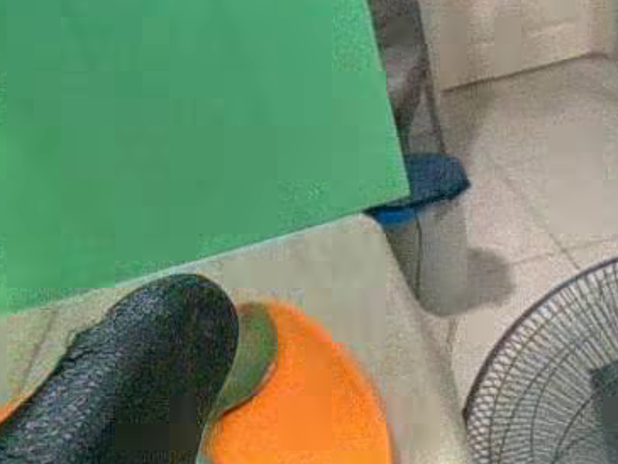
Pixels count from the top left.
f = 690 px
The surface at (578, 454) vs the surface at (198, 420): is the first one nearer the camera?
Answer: no
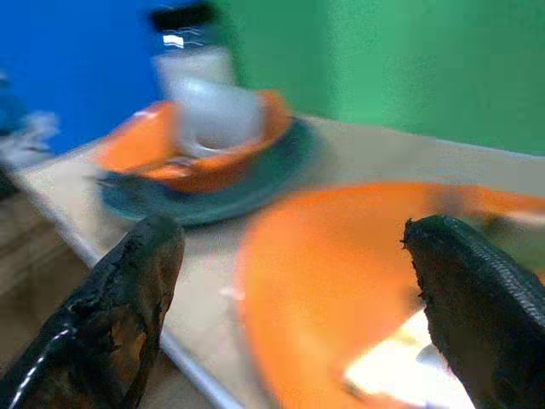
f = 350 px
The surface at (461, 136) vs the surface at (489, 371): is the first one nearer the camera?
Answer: no
